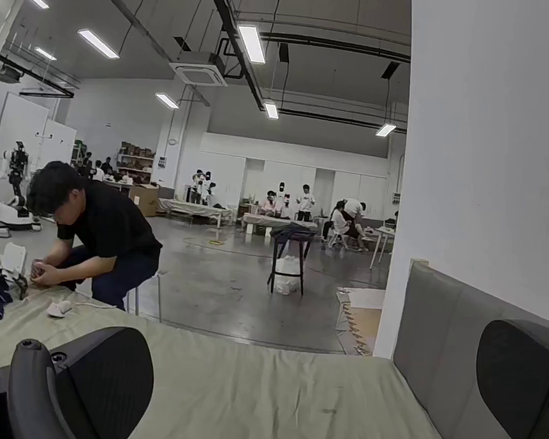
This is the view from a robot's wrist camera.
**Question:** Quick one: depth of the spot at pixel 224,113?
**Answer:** Looks like 8.2 m.

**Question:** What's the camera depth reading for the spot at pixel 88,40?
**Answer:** Its depth is about 4.2 m.

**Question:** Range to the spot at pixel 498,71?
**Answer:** The depth is 0.5 m.

